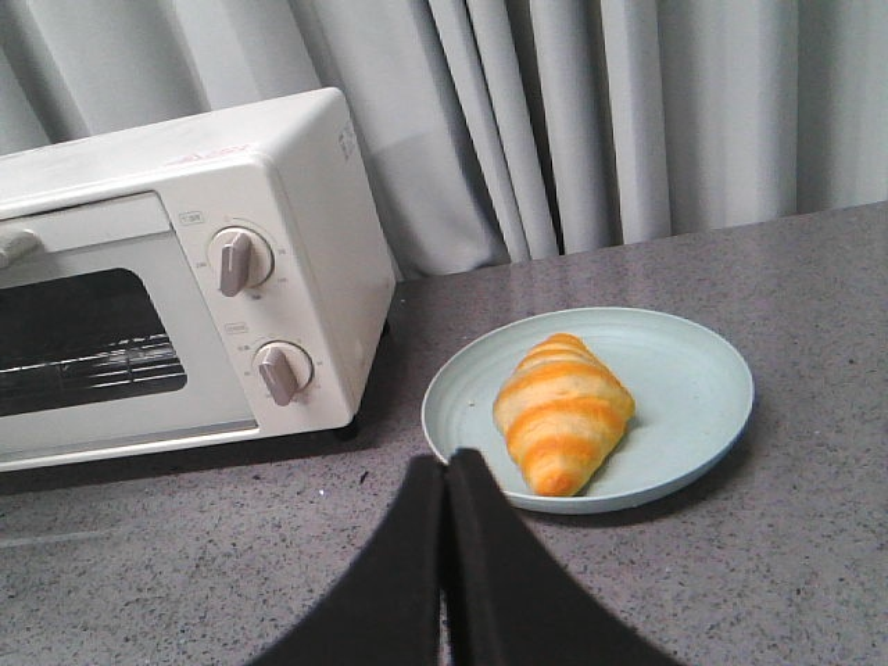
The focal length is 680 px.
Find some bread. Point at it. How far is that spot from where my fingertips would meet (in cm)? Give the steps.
Where the fingertips would meet: at (453, 502), depth ≈ 11.7 cm
Bread: at (564, 411), depth ≈ 38.1 cm
Ahead = object depth − fingertip depth = 38.1 − 11.7 = 26.4 cm
Right of the fingertips ≈ 6.3 cm
Down from the fingertips ≈ 2.0 cm
Total distance = √(ahead² + right² + down²) = √(26.4² + 6.3² + 2.0²) = 27.2 cm
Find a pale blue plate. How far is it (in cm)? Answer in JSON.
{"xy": [695, 375], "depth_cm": 43.9}
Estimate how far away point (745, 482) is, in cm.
36.2
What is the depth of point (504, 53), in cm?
59.2
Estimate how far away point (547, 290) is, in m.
0.610
